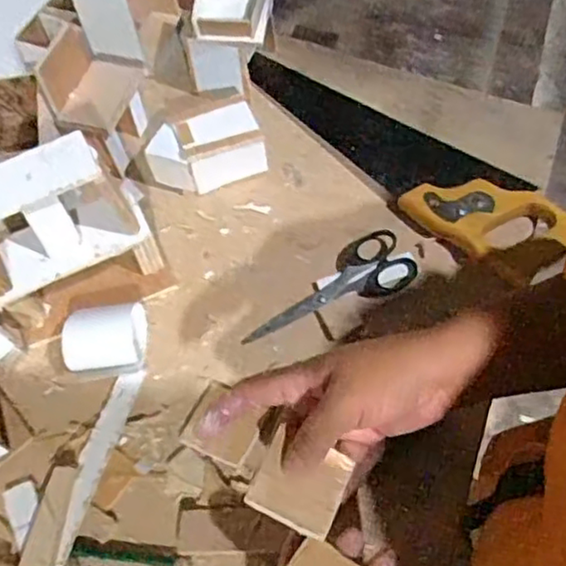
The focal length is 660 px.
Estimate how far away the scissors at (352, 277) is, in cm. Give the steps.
Edges: (242, 339), (420, 249)
Actual span across the line of sight ≈ 17.1 cm
Span in the image = √((420 - 242)² + (339 - 249)²) = 199 px
Depth = focal length · actual span / span in the image = 660 · 17.1 / 199 = 56.7 cm
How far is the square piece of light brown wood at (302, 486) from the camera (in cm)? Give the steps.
Edges: (260, 462), (343, 502)
Actual span across the line of sight ≈ 5.4 cm
Span in the image = √((343 - 260)² + (502 - 462)²) = 92 px
Depth = focal length · actual span / span in the image = 660 · 5.4 / 92 = 38.7 cm
